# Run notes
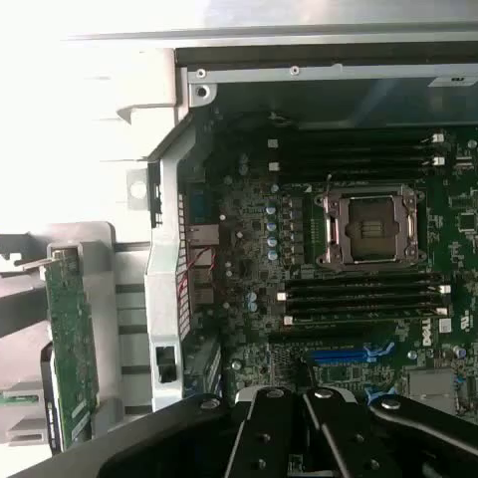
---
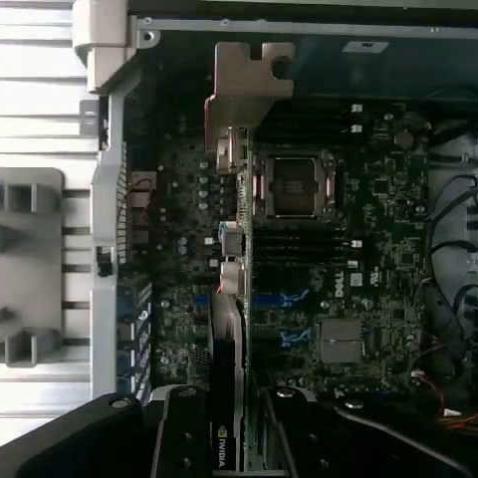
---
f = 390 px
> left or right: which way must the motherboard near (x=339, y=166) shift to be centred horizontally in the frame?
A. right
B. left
B
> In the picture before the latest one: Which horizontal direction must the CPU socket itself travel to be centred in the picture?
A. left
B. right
A
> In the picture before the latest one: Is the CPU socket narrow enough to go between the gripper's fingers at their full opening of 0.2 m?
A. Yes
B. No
A
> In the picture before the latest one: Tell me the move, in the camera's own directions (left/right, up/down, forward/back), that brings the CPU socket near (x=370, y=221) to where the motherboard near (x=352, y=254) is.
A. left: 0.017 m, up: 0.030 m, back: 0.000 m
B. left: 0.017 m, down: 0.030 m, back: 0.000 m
B
